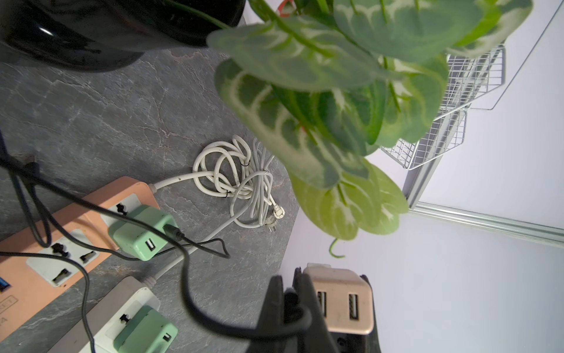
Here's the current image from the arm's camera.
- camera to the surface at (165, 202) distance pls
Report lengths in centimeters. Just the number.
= 27.2
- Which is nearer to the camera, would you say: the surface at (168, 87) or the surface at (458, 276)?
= surface at (168, 87)
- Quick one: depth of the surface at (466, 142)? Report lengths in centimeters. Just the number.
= 47.0
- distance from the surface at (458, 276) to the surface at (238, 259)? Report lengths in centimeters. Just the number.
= 67.2
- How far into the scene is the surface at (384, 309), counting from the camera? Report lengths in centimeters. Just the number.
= 62.5
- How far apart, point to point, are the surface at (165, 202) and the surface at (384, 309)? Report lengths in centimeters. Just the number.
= 69.8
